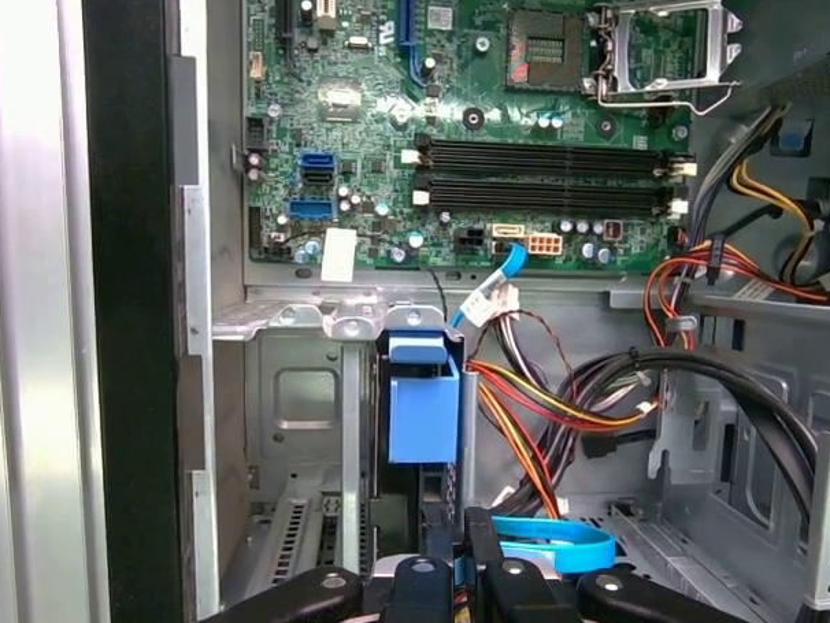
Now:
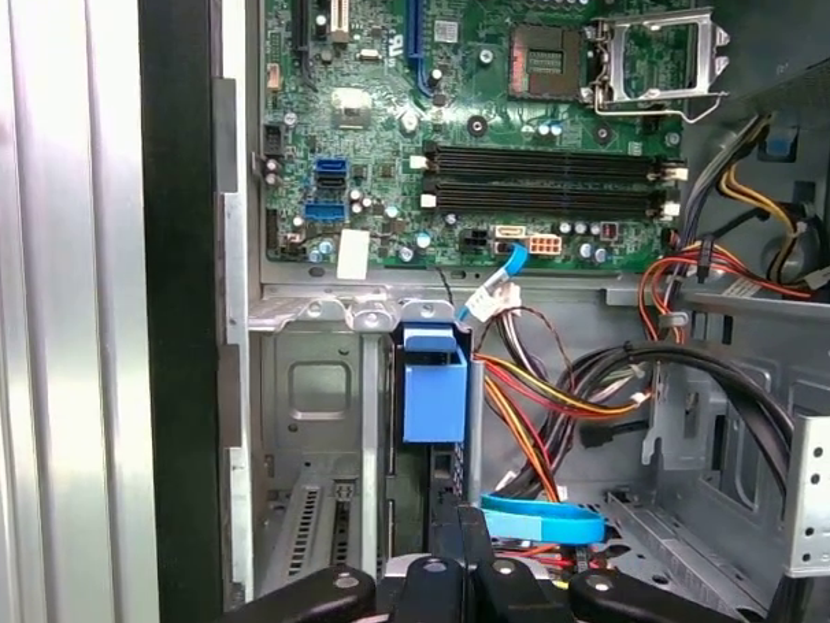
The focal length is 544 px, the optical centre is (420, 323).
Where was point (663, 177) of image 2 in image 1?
[670, 172]
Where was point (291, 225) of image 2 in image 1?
[275, 223]
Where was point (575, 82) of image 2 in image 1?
[577, 72]
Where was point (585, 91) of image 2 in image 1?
[588, 81]
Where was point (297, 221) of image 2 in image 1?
[282, 219]
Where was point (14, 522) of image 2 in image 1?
out of view
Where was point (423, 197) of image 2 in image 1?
[416, 194]
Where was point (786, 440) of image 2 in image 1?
[807, 456]
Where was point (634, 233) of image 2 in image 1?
[640, 232]
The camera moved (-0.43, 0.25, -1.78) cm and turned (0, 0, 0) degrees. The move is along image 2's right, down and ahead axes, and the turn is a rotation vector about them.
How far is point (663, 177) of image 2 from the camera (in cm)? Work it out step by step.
In image 1: (670, 172)
Lens distortion: small
Without the rotation = (670, 172) rotated by (0, 0, 0) degrees = (670, 172)
Disparity in x = 670 - 663 = 7 px, too small to triangulate
Depth by eye ≈ 31.2 cm
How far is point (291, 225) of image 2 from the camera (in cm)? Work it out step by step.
In image 1: (275, 223)
Lens distortion: small
Without the rotation = (275, 223) rotated by (0, 0, 0) degrees = (275, 223)
Disparity in x = 275 - 291 = -16 px
Pixels from centre = 275 - 420 = -145 px
Depth = (focal length × move right - pixels from centre × move ahead) / disparity = (544 × (-0.43) - (-145) × (-1.78)) / (-16) = (-233.92 - 258.1) / (-16) = -492.02 / (-16) = 30.8 cm
